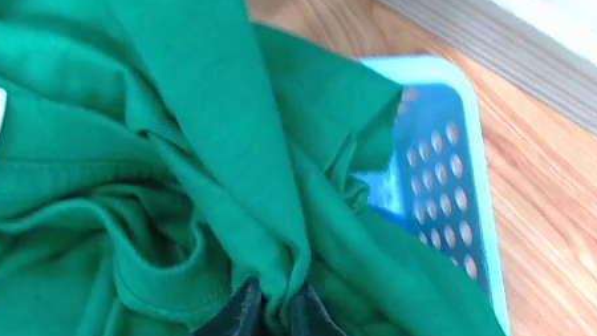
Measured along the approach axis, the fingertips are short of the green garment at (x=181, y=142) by 0.9 inches.
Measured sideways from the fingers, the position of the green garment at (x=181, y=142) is 1.0 inches to the left.
